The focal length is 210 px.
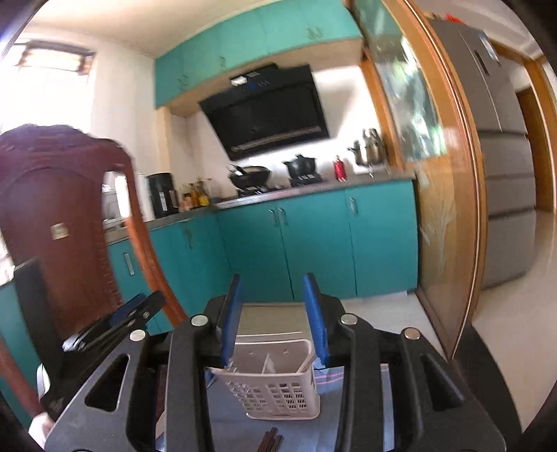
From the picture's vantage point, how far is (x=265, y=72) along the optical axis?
1264 millimetres

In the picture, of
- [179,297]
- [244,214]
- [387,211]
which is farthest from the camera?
[244,214]

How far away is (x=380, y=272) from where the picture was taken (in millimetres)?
1181

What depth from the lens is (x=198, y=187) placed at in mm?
1811

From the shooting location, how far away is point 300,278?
4.384 ft

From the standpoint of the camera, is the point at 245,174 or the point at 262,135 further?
the point at 262,135

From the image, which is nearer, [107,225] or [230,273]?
[107,225]

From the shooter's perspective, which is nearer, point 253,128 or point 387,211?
point 387,211

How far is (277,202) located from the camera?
50.03 inches

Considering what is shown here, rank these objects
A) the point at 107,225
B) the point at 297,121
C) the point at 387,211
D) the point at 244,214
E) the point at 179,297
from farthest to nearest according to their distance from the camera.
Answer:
the point at 297,121 → the point at 244,214 → the point at 387,211 → the point at 179,297 → the point at 107,225

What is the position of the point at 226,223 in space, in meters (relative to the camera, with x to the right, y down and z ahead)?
(-0.324, -0.020, 1.393)

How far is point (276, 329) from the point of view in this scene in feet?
3.841

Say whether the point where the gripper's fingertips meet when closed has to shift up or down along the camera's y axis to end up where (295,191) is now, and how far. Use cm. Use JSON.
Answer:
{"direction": "up", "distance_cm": 23.5}

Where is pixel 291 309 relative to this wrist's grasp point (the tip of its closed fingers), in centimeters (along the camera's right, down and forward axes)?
(10.7, 52.0, 122.9)

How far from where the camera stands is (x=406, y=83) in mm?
770

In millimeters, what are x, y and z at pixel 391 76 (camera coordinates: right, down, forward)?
(709, -921, 935)

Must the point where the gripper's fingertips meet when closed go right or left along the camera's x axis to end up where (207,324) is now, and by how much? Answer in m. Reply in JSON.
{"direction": "left", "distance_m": 0.028}

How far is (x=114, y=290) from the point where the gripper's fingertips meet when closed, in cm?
30.9

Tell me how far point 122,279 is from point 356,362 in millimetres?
916

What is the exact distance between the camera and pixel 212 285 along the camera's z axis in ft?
4.088

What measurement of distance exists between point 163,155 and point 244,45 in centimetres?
110.3

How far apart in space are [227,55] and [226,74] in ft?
0.542

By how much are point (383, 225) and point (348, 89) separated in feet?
3.895

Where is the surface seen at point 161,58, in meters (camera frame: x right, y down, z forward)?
(-1.114, -1.633, 1.373)

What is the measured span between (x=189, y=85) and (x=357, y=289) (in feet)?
6.444

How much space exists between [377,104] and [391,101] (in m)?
0.265

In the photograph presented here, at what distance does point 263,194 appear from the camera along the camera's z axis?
127.7 centimetres
